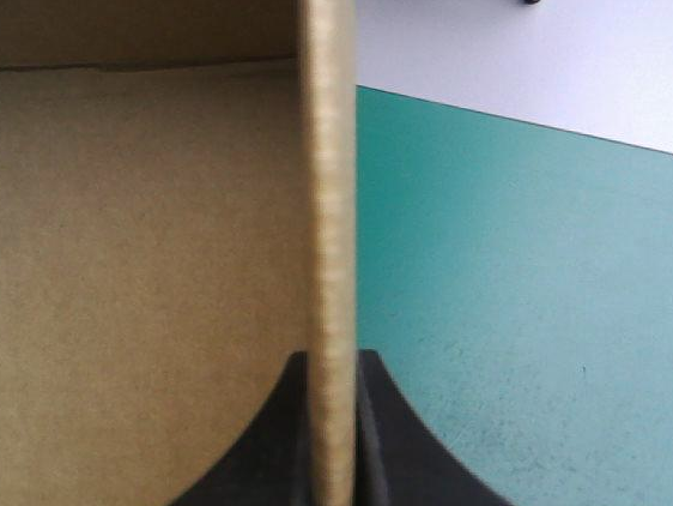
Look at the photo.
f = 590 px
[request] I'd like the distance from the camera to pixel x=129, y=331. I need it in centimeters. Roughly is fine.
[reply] about 18cm
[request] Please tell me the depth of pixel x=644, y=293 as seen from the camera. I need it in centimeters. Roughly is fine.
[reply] about 46cm
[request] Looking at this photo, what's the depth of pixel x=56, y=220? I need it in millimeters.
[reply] about 182mm
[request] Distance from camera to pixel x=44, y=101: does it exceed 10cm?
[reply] yes
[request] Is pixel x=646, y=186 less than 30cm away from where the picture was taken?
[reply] no
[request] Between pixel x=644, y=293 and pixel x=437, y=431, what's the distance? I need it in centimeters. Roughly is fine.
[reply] about 19cm
